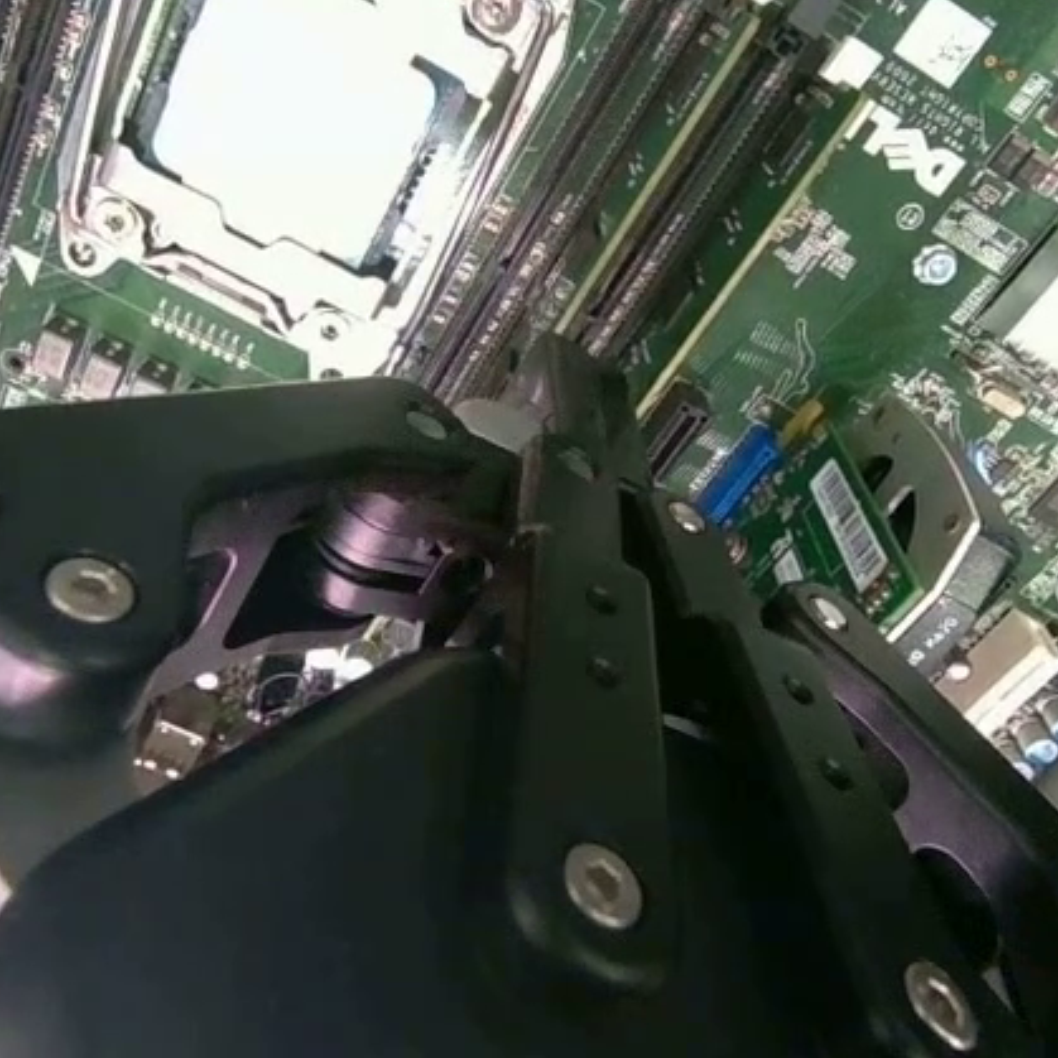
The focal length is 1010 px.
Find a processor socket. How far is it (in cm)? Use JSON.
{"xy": [311, 89], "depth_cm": 17.9}
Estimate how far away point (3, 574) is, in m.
0.07
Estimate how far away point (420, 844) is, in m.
0.07
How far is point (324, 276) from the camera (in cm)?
19.7
